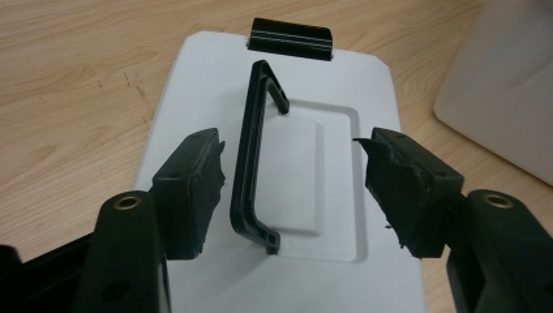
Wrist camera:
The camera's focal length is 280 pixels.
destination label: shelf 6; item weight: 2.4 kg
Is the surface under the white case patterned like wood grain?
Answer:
Yes, the surface has a light wood-grain pattern.
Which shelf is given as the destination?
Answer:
Shelf 6
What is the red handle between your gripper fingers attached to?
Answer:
The handle is black, not red; it's on a white lid.
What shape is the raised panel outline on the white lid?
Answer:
It is a rectangle with rounded corners.
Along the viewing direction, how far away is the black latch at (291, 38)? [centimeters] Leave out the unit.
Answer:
23.1
